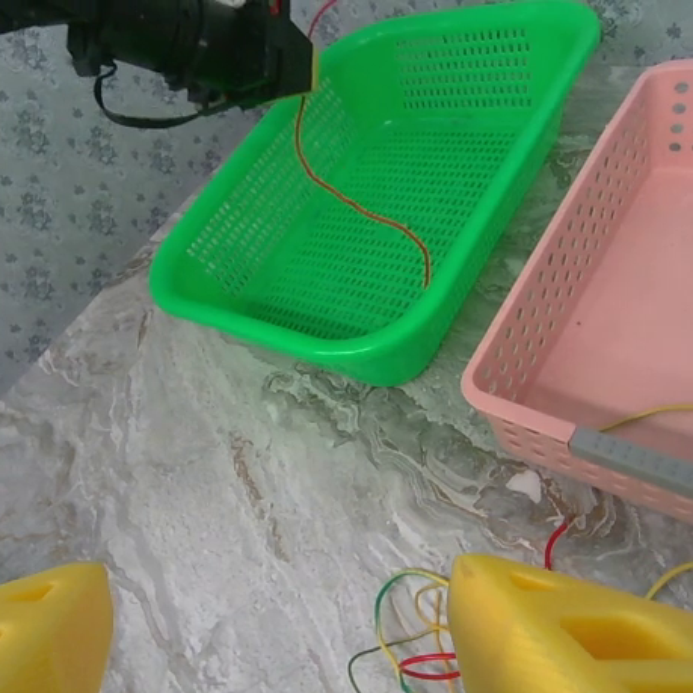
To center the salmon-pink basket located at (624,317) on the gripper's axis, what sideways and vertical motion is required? 9.3 in to the right; 2.7 in down.
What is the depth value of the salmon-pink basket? 15.5 in.
